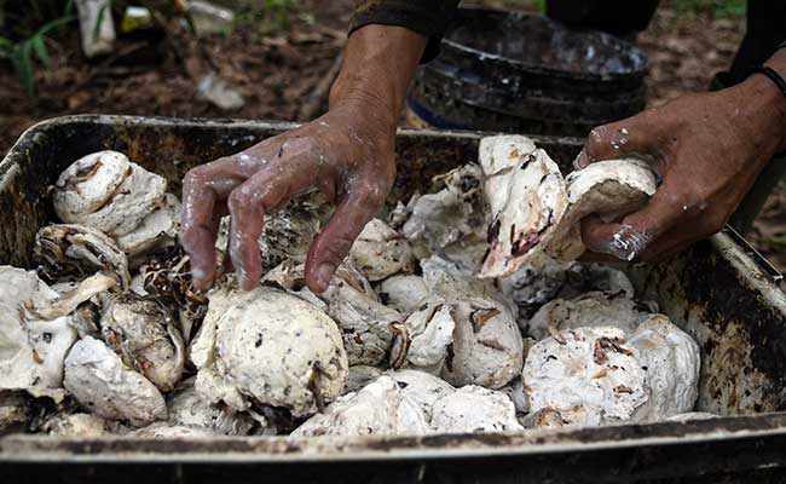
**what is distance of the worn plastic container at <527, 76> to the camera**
1.246 meters

